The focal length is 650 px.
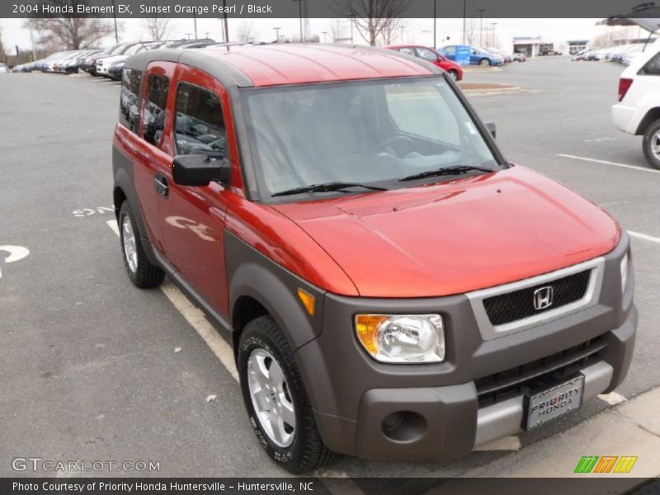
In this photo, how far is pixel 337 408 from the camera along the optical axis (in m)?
2.58

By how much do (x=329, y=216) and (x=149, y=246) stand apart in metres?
2.35

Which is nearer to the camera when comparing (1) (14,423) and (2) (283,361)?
(2) (283,361)

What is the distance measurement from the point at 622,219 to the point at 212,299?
497cm

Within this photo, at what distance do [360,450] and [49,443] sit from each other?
1.83m

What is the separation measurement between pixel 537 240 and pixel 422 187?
2.51 feet

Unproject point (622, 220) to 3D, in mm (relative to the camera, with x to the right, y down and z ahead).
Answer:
(3094, -284, 6879)

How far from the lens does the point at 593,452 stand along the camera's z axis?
3.18 m

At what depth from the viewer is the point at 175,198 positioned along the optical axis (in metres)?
4.04

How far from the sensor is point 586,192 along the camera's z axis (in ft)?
26.8

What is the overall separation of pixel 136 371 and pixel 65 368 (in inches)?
19.3

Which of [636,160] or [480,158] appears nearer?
[480,158]

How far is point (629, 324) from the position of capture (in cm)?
303

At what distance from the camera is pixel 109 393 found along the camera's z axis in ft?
12.9

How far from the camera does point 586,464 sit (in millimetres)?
3104

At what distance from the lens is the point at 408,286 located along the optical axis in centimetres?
251

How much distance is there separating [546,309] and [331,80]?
1796 mm

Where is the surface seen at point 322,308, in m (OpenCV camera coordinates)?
(-0.03, 0.24, 2.55)

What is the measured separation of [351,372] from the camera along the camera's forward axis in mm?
2508

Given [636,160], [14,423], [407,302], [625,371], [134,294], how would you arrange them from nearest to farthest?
[407,302] → [625,371] → [14,423] → [134,294] → [636,160]

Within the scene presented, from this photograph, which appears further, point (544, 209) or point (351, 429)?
point (544, 209)

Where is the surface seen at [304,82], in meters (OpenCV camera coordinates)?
(-0.14, -0.92, 3.63)

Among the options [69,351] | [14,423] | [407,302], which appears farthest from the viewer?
[69,351]
